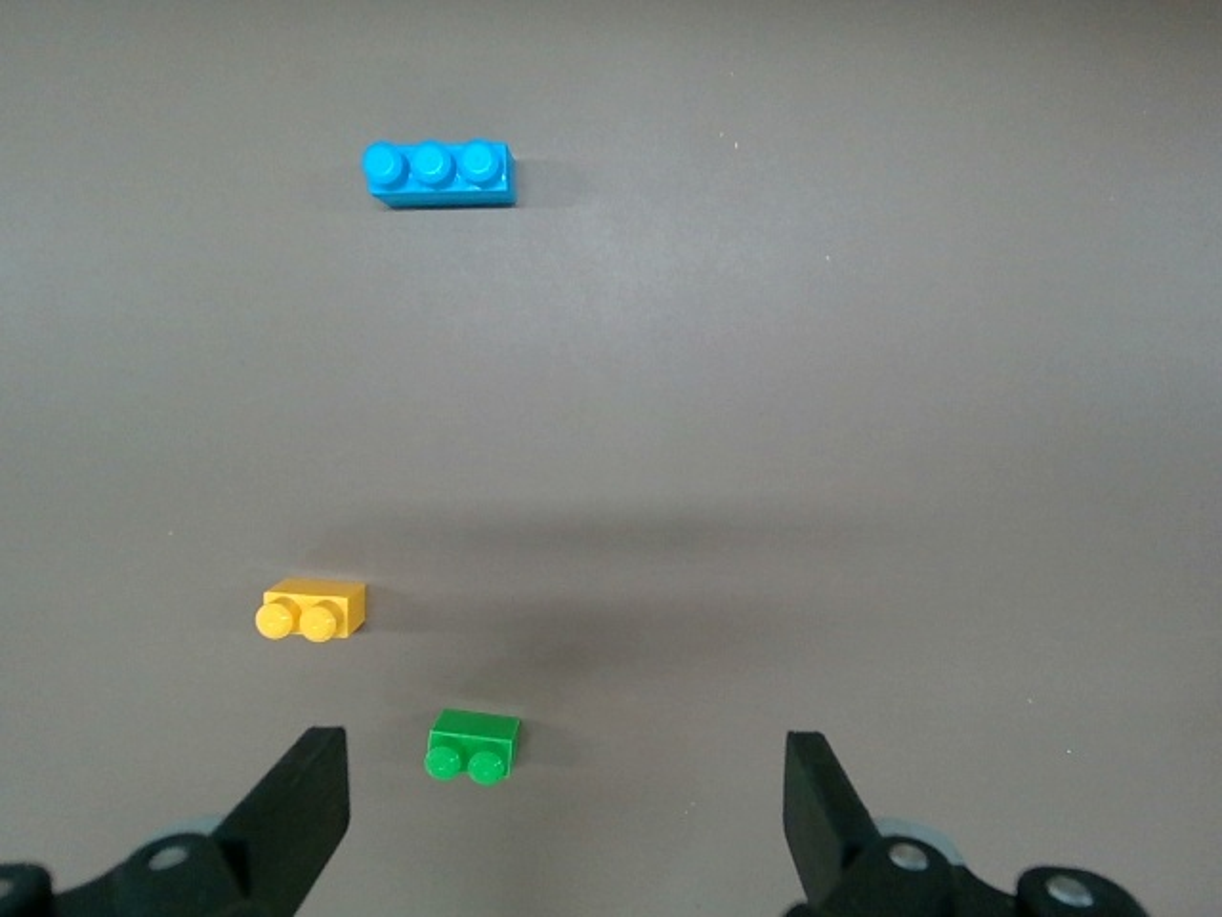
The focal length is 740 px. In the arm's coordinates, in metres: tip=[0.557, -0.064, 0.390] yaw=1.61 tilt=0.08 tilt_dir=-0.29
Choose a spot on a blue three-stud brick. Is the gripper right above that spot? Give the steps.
Blue three-stud brick: pixel (430, 172)
Where the gripper would land: (616, 464)
Error right in the image ~ -0.117 m
Error up in the image ~ 0.203 m
Image right, in the arm's axes = (cos(yaw), sin(yaw)) = (cos(1.61), sin(1.61)) = (-0.039, 0.999)
Image up, in the arm's axes = (-sin(yaw), cos(yaw)) = (-0.999, -0.039)
Move = error right * image right + error up * image up = -0.117 * (-0.039, 0.999) + 0.203 * (-0.999, -0.039) = (-0.198, -0.125) m
Goal = tip + move = (0.557, -0.064) + (-0.198, -0.125) = (0.359, -0.189) m
Distance to move = sqrt((-0.198)**2 + (-0.125)**2) = 0.234 m
Lined up (within 0.02 m)? 0.234 >= 0.02, so no
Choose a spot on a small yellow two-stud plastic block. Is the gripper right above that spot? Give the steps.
Small yellow two-stud plastic block: pixel (319, 610)
Where the gripper would land: (616, 464)
Error right in the image ~ -0.214 m
Error up in the image ~ -0.094 m
Image right, in the arm's axes = (cos(yaw), sin(yaw)) = (cos(1.61), sin(1.61)) = (-0.039, 0.999)
Image up, in the arm's axes = (-sin(yaw), cos(yaw)) = (-0.999, -0.039)
Move = error right * image right + error up * image up = -0.214 * (-0.039, 0.999) + (-0.094) * (-0.999, -0.039) = (0.102, -0.210) m
Goal = tip + move = (0.557, -0.064) + (0.102, -0.210) = (0.659, -0.274) m
Distance to move = sqrt(0.102**2 + (-0.210)**2) = 0.233 m
Lined up (within 0.02 m)? 0.233 >= 0.02, so no
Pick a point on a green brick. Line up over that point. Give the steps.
Green brick: pixel (468, 744)
Where the gripper would land: (616, 464)
Error right in the image ~ -0.114 m
Error up in the image ~ -0.201 m
Image right, in the arm's axes = (cos(yaw), sin(yaw)) = (cos(1.61), sin(1.61)) = (-0.039, 0.999)
Image up, in the arm's axes = (-sin(yaw), cos(yaw)) = (-0.999, -0.039)
Move = error right * image right + error up * image up = -0.114 * (-0.039, 0.999) + (-0.201) * (-0.999, -0.039) = (0.205, -0.106) m
Goal = tip + move = (0.557, -0.064) + (0.205, -0.106) = (0.762, -0.170) m
Distance to move = sqrt(0.205**2 + (-0.106)**2) = 0.231 m
Lined up before the move (within 0.02 m)? 0.231 >= 0.02, so no
